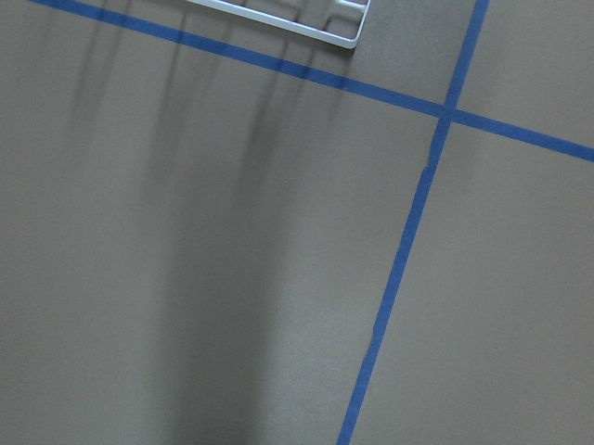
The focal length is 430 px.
Looking through the camera, pixel 194,111 is about 34 centimetres away.
The real-world distance between pixel 440,120 and pixel 335,182 is approximately 9 centimetres.
The estimated depth of pixel 125,257 from the camera is 35 centimetres.
By my estimate, pixel 206,222 is 35 centimetres from the camera.
The actual distance between pixel 206,222 and pixel 125,257 is close to 7 centimetres.
The picture puts pixel 87,127 at a depth of 35 centimetres.
The depth of pixel 335,182 is 34 centimetres.
